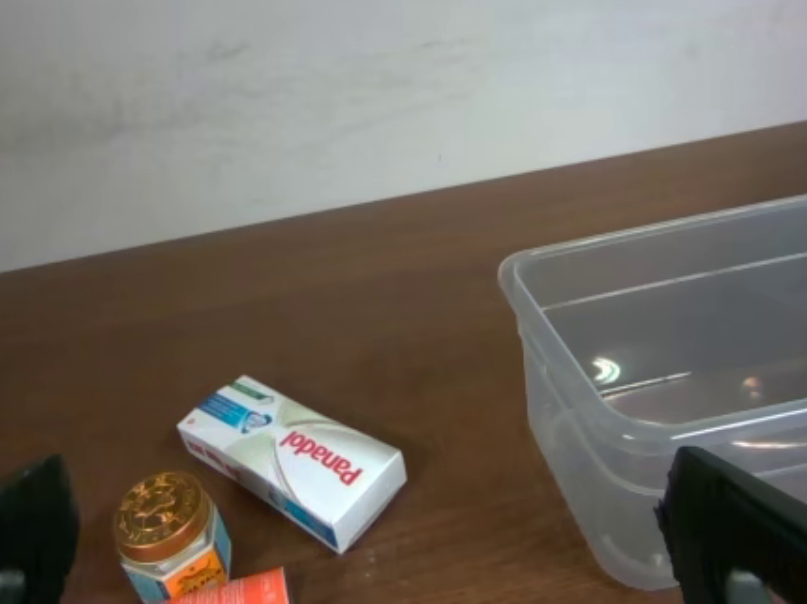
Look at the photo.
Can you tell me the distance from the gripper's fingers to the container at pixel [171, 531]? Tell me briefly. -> From the end effector fingertips to the container at pixel [171, 531] it is 18.1 centimeters.
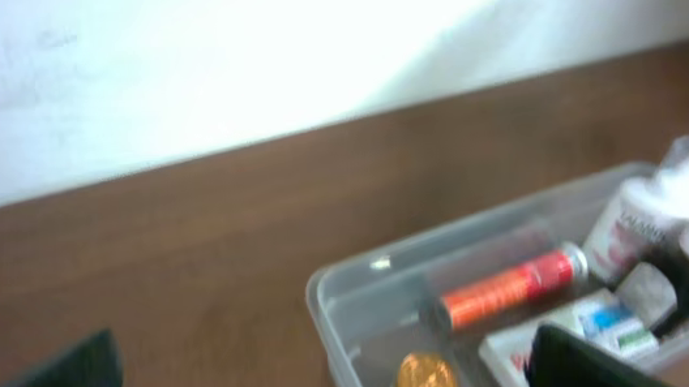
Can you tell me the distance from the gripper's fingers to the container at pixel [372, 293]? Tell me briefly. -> From the end effector fingertips to the container at pixel [372, 293] it is 22.7 centimeters.
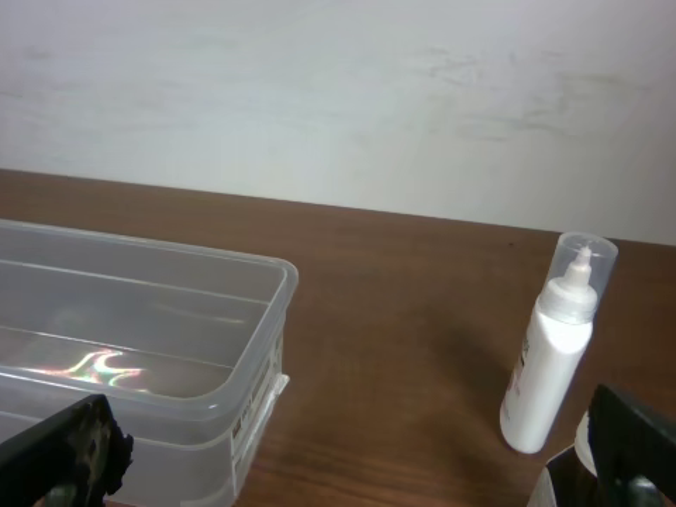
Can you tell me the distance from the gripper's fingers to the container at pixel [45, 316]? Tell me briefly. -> From the end effector fingertips to the container at pixel [45, 316] it is 35.7 centimeters.
